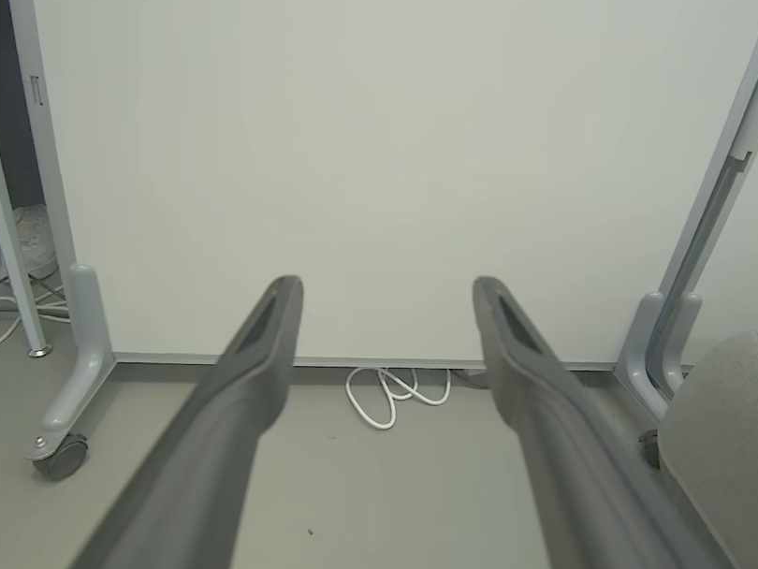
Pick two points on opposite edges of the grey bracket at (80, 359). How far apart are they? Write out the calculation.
Real span ≈ 23.3 cm
Edge pixels: (63, 439), (98, 281)
Span in pixels = √((98 - 63)² + (439 - 281)²) = 162 px
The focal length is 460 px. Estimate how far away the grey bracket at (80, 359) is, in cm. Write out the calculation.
Depth = focal length × real span / span in pixels = 460 × 23.3 / 162 = 66.2 cm
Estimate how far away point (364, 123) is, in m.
0.64
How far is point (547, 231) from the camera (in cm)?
74.4
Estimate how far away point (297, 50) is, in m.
0.59
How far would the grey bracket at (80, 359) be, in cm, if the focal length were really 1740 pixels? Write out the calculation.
Depth = focal length × real span / span in pixels = 1740 × 23.3 / 162 = 250.3 cm
